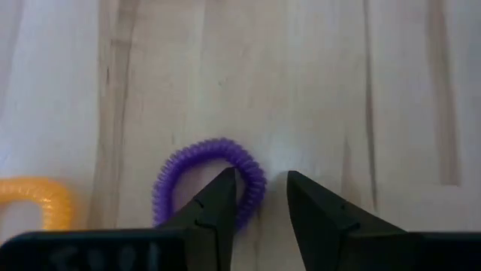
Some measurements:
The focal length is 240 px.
Would cropping away the left half of this picture keep the orange-yellow spring keychain @ (37, 189) in view?
A. no B. yes
Answer: A.
If this image were projected onto a thin translucent screen, which side of the purple spring keychain @ (209, 150) would the orange-yellow spring keychain @ (37, 189) seem to be on, left or right, to someone standing beside the projector?
A. right B. left
Answer: B.
